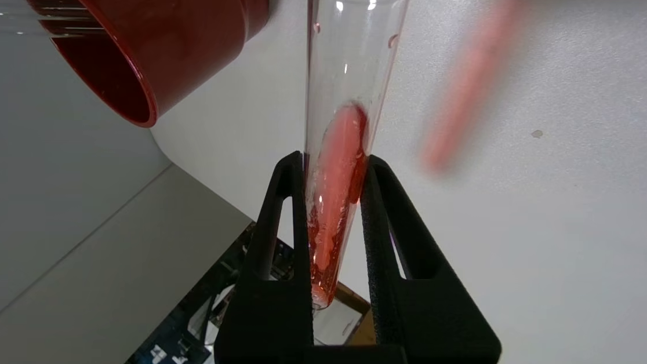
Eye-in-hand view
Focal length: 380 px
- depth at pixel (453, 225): 24.6 centimeters
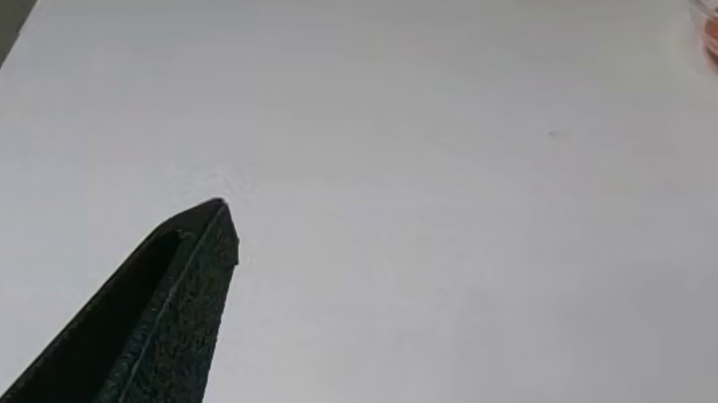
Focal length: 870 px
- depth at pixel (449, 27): 47.2 centimeters
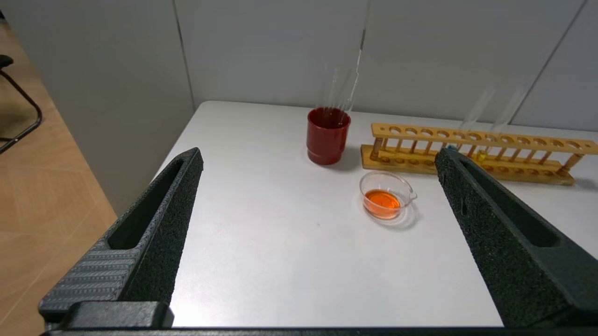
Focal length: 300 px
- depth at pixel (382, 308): 38.9 centimeters
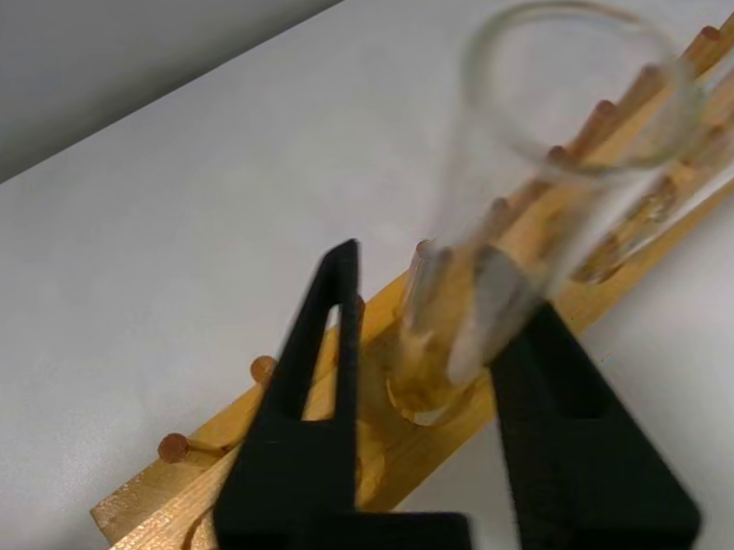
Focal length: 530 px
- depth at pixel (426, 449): 13.2 centimeters
